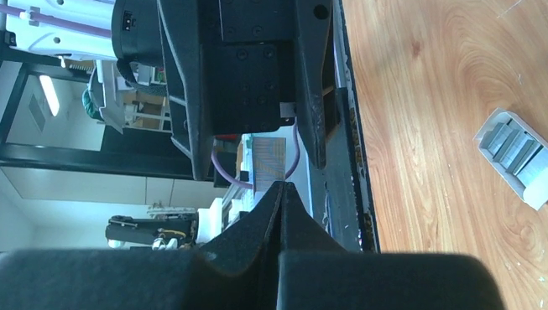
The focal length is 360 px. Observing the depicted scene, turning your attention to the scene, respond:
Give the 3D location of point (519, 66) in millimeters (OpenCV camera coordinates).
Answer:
(170, -61, 235)

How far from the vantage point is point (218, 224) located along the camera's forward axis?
1.159 m

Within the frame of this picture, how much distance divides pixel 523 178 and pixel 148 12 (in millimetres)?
279

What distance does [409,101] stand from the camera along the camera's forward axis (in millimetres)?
349

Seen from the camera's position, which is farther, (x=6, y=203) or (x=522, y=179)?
(x=6, y=203)

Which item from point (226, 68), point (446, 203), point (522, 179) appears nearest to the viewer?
point (226, 68)

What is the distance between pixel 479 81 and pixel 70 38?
1.178 ft

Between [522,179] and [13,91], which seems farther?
[13,91]

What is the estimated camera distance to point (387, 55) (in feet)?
1.296

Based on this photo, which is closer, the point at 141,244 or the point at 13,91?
the point at 141,244

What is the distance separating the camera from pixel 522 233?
0.732ft

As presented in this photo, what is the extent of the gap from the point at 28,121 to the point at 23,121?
1.64 inches

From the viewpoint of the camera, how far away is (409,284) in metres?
0.031

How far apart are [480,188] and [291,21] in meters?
0.185

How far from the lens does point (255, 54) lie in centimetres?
19.5

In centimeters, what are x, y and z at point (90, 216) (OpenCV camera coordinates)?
(-215.0, 72.0, 441.1)

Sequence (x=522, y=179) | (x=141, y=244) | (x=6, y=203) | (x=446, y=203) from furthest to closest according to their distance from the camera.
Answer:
(x=6, y=203), (x=141, y=244), (x=446, y=203), (x=522, y=179)

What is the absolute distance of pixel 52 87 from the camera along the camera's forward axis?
14.981 feet

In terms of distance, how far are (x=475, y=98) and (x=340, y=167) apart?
22.6 cm

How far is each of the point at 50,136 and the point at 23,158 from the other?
0.529 metres

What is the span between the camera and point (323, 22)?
167 mm

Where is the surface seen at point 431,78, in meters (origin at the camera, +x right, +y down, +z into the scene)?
(0.146, -0.071, 0.321)

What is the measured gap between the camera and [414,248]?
32.2 centimetres
